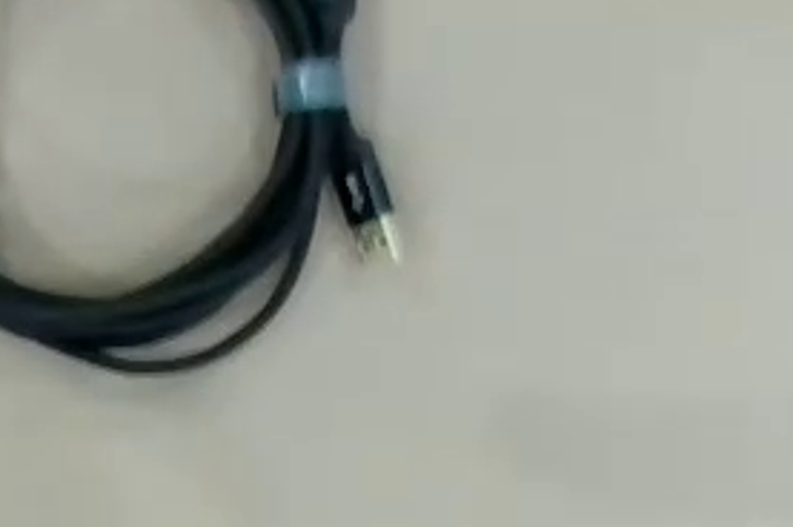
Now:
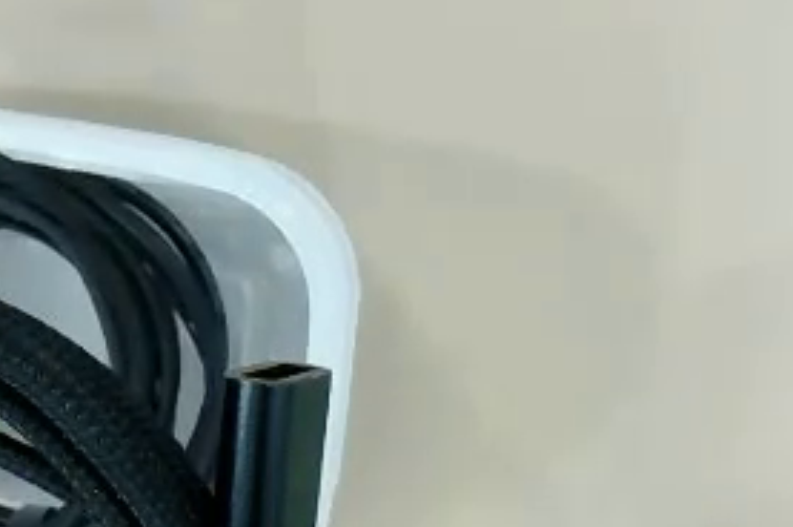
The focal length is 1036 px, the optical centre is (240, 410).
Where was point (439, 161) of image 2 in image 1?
out of view
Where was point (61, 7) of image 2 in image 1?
out of view
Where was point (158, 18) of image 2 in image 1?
out of view
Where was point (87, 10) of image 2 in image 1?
out of view
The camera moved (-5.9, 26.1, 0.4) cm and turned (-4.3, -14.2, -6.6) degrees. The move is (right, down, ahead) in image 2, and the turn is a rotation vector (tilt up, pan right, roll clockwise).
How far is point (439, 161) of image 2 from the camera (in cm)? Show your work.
Same point in image 1: out of view, so can't triangulate
Depth ≈ 34.9 cm
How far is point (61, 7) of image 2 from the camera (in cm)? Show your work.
Same point in image 1: out of view, so can't triangulate
Depth ≈ 37.1 cm
